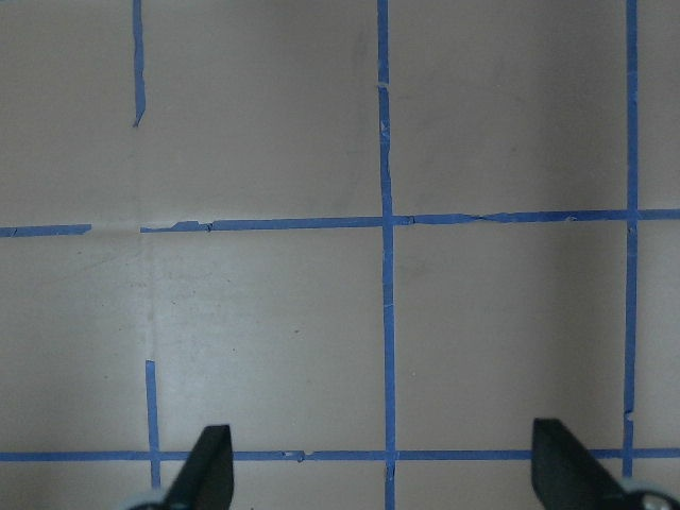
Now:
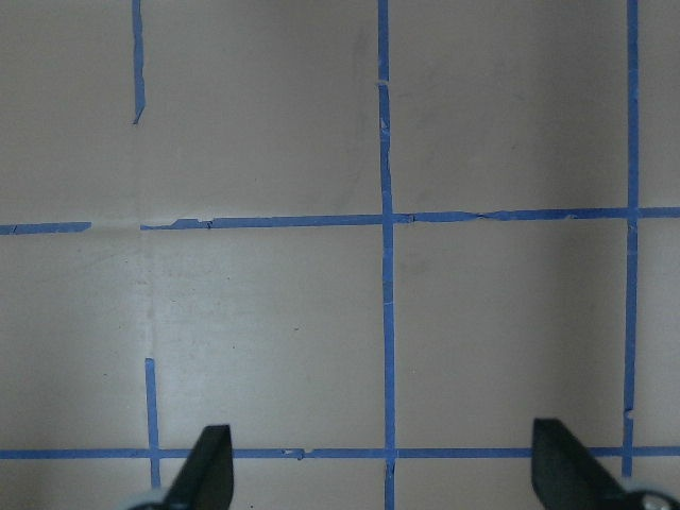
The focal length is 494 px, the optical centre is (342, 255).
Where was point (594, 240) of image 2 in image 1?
[594, 242]
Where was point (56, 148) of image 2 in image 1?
[57, 150]
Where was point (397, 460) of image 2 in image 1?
[398, 462]
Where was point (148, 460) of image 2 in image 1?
[148, 462]
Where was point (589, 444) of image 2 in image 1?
[589, 446]
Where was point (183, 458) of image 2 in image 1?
[183, 460]
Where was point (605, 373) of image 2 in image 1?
[605, 375]
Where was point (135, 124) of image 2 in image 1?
[135, 127]
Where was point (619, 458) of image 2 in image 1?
[620, 459]
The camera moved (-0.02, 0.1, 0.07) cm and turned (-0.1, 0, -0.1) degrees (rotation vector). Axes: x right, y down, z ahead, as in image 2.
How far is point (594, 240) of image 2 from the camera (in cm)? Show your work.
Same point in image 1: (594, 242)
Lens distortion: small
Corrected for the turn = (594, 242) rotated by (0.1, 0, 0.1) degrees = (594, 242)
Shift in y = 242 - 240 = 2 px, too small to triangulate
Depth by eye: about 48.3 cm
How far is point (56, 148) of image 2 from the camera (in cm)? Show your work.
Same point in image 1: (57, 150)
Lens distortion: small
Corrected for the turn = (57, 150) rotated by (0.1, 0, 0.1) degrees = (57, 149)
Shift in x = 57 - 56 = 1 px, too small to triangulate
Depth by eye: about 50.1 cm
